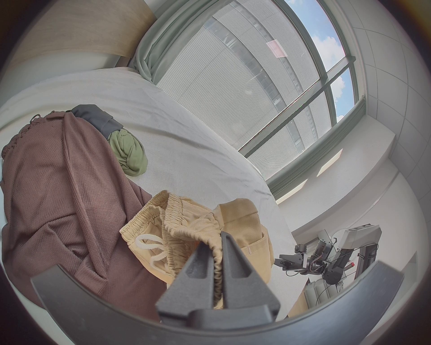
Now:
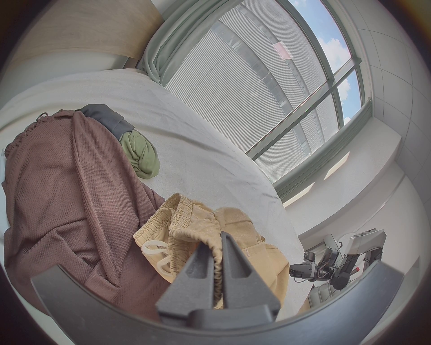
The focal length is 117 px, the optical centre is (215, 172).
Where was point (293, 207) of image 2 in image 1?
[287, 204]
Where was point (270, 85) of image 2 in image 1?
[262, 83]
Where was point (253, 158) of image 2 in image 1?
[246, 155]
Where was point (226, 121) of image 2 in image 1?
[218, 119]
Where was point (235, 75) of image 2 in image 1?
[227, 73]
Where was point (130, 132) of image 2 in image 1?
[118, 131]
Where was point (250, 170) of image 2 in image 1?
[242, 167]
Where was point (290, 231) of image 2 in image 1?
[283, 227]
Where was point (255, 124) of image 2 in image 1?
[247, 122]
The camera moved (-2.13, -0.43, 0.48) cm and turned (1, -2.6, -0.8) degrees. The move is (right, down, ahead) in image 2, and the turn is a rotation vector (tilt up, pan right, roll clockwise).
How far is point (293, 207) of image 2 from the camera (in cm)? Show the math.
Same point in image 1: (287, 204)
Lens distortion: too large to triangulate
Estimated depth ≈ 179.3 cm
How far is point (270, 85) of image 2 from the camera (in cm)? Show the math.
Same point in image 1: (262, 83)
Lens distortion: too large to triangulate
Estimated depth ≈ 101.5 cm
